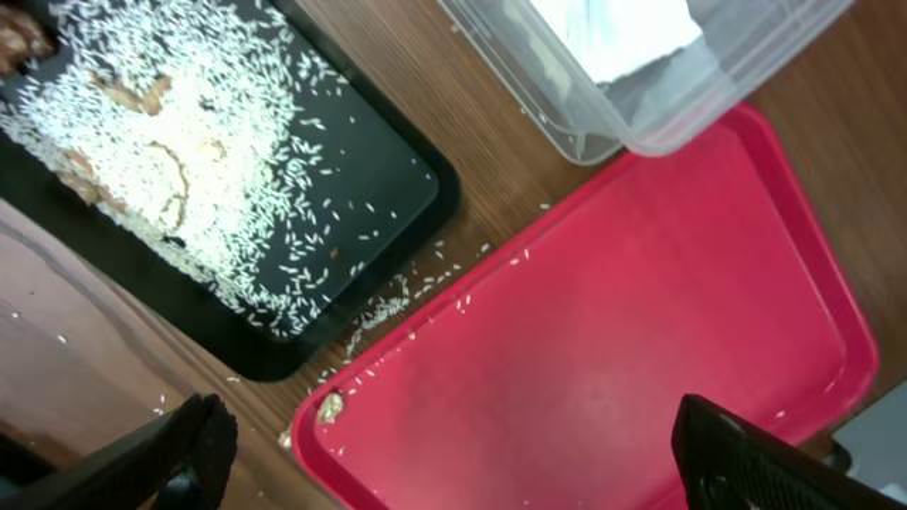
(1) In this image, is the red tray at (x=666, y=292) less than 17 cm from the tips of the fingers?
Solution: No.
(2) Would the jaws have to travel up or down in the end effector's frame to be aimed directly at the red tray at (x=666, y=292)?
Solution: Down.
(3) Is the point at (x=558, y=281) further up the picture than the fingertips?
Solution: Yes.
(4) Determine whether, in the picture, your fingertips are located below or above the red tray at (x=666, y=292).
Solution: Below.
